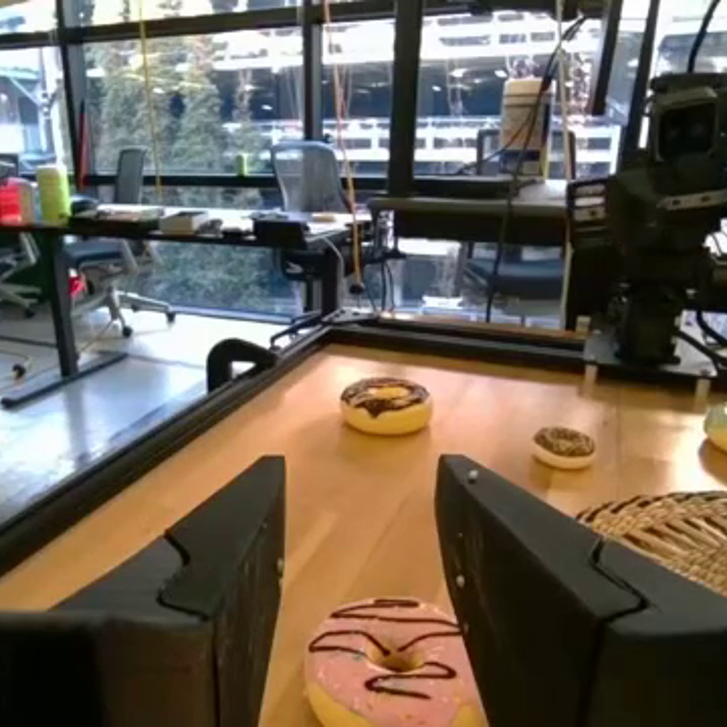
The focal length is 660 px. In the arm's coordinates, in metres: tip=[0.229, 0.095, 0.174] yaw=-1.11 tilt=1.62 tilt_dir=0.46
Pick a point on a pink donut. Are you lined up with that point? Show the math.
Pink donut: pixel (386, 663)
Going straight down, the gripper lands: below the picture
Offset right in the picture ≈ 0.027 m
Offset up in the picture ≈ 0.144 m
Picture right, in the arm's axes = (cos(yaw), sin(yaw)) = (cos(-1.11), sin(-1.11)) = (0.445, -0.896)
Picture up, in the arm's axes = (-sin(yaw), cos(yaw)) = (0.896, 0.445)
Move = offset right × picture right + offset up × picture up = 0.027 × (0.445, -0.896) + 0.144 × (0.896, 0.445) = (0.141, 0.040) m
Target = tip + move = (0.229, 0.095) + (0.141, 0.040) = (0.370, 0.135) m
Length of the move = √(0.141² + 0.040²) = 0.147 m
Lined up (within 0.02 m)? 0.147 ≥ 0.02, so no
